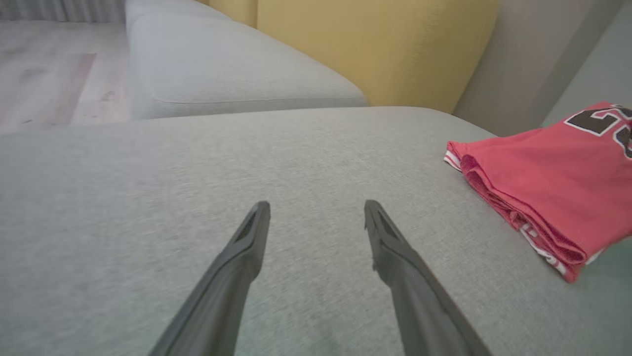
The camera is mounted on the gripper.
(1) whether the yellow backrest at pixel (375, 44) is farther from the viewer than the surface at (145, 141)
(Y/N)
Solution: Y
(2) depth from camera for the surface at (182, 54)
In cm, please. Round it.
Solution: Looks like 58 centimetres.
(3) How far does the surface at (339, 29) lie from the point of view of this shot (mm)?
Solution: 781 millimetres from the camera.
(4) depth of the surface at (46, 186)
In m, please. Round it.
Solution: About 0.16 metres from the camera.
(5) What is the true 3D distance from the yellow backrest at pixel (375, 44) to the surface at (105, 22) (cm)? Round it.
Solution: It's about 323 centimetres.
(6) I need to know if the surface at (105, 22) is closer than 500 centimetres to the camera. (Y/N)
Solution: Y
